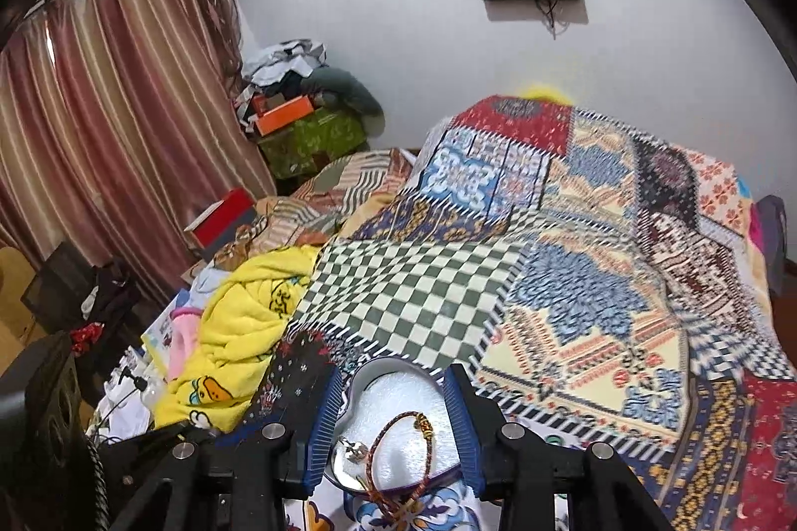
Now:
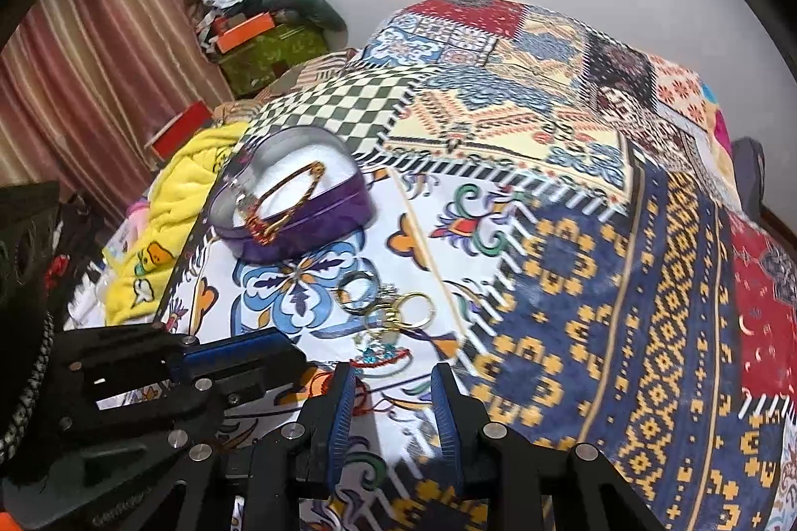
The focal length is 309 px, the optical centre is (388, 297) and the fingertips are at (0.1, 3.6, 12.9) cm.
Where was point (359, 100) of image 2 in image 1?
[445, 303]
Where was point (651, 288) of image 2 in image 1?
[676, 503]
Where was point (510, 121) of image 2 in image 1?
[596, 359]
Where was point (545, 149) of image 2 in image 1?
[622, 394]
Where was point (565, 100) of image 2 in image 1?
[636, 291]
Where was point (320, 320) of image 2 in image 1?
out of view
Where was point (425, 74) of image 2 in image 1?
[511, 270]
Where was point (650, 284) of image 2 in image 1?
[677, 501]
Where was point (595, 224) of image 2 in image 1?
[647, 466]
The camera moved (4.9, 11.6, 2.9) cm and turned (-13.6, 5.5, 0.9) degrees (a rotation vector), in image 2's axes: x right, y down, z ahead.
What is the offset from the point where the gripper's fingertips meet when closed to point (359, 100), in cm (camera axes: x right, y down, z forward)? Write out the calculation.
Same point in image 1: (445, 303)
Lens distortion: too large to triangulate
Depth ≈ 23.0 cm
Right of the camera ≈ -2.5 cm
Down from the camera ≈ -17.3 cm
From the fingertips = (right, down, depth) - fingertips = (-2.5, -17.3, 23.0) - (0.1, 3.6, 12.9) = (-2.6, -20.9, 10.1) cm
Between the fingers? no
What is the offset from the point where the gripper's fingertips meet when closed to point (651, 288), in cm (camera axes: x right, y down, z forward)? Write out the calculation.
Same point in image 1: (676, 503)
Lens distortion: too large to triangulate
Depth ≈ 12.2 cm
Right of the camera ≈ 14.2 cm
Down from the camera ≈ -0.5 cm
From the fingertips = (right, down, depth) - fingertips = (14.2, -0.5, 12.2) - (0.1, 3.6, 12.9) = (14.1, -4.1, -0.7) cm
Between the fingers? no
